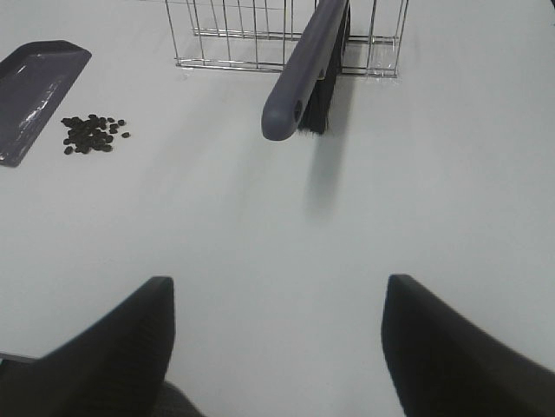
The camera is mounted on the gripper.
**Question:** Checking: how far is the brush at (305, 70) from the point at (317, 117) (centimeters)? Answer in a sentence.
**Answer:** In the real scene, the brush at (305, 70) and the point at (317, 117) are separated by 13.2 centimetres, point to point.

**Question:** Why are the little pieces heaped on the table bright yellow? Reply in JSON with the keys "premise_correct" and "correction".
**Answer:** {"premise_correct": false, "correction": "The little pieces are black or very dark, not yellow."}

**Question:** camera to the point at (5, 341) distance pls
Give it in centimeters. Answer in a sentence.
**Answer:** The distance between the lens and the point at (5, 341) is 35.5 centimetres.

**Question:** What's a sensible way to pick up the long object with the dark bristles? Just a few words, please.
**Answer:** Grip it by its smooth handle.

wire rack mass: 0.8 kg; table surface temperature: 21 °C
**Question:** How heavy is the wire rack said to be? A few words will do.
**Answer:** 0.8 kg

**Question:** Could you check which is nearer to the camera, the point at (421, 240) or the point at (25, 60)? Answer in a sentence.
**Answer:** Of the point at (421, 240) and the point at (25, 60), the shallower in depth is the point at (421, 240).

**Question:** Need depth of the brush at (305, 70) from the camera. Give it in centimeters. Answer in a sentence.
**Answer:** The photo places the brush at (305, 70) at a depth of 36.4 centimetres.

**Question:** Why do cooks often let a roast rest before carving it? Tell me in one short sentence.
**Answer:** Resting helps the meat hold on to its juices when it is cut.

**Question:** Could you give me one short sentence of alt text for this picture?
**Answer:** A pale tabletop holds a brush, a wire rack, a shallow tray and a scattering of small pieces.

